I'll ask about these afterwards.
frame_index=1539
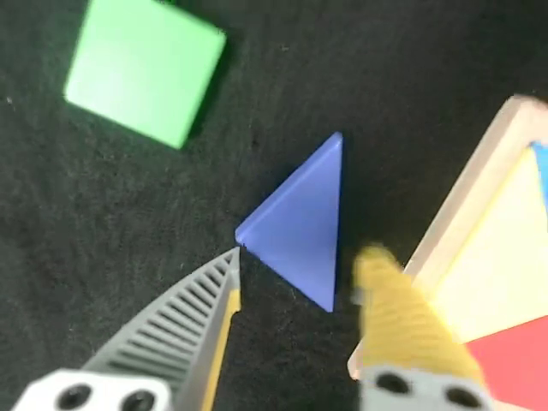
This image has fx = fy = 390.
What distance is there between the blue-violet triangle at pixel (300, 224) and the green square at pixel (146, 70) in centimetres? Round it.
about 6 centimetres
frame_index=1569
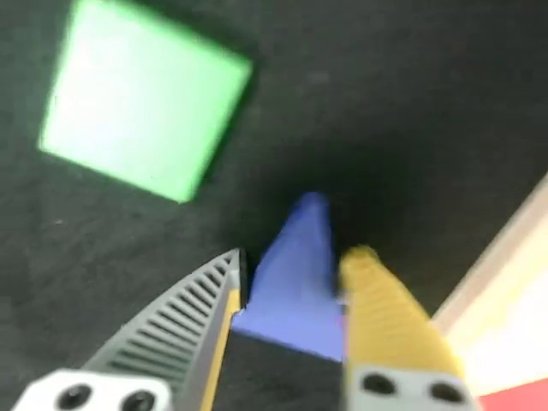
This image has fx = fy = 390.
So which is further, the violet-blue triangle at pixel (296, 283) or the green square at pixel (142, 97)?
the violet-blue triangle
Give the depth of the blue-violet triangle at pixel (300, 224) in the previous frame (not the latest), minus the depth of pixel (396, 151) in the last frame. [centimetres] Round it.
3 centimetres
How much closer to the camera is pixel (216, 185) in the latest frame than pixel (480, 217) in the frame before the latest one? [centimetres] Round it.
3 centimetres
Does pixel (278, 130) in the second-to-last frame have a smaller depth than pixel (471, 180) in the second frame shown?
nope
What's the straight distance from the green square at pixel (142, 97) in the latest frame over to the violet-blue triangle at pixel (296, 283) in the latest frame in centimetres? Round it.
about 6 centimetres
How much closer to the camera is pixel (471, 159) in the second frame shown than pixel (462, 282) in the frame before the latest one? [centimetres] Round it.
4 centimetres
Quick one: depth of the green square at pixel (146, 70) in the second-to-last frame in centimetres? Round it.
about 10 centimetres
